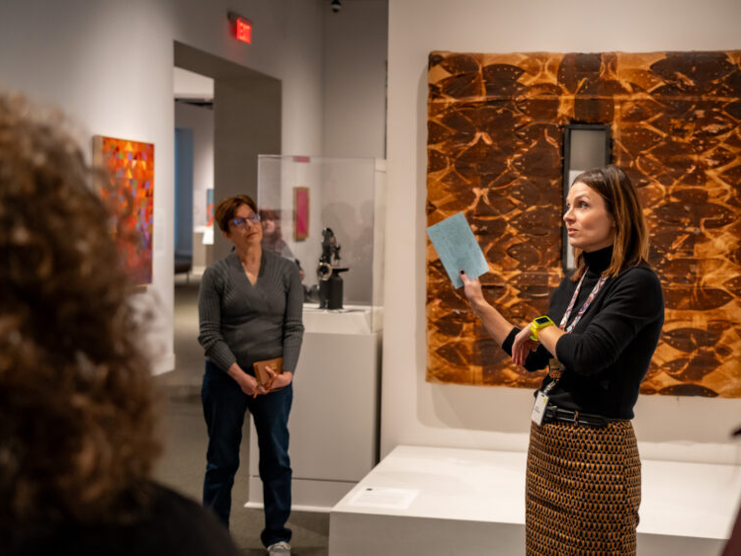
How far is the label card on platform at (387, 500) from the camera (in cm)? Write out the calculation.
Endpoints: (351, 496), (414, 499)
True size ≈ 28.4 cm
Size in pixels = √((414 − 351)² + (499 − 496)²) = 63 px
Focal length ≈ 840 px
Depth = focal length × true size / size in pixels = 840 × 28.4 / 63 = 378.7 cm
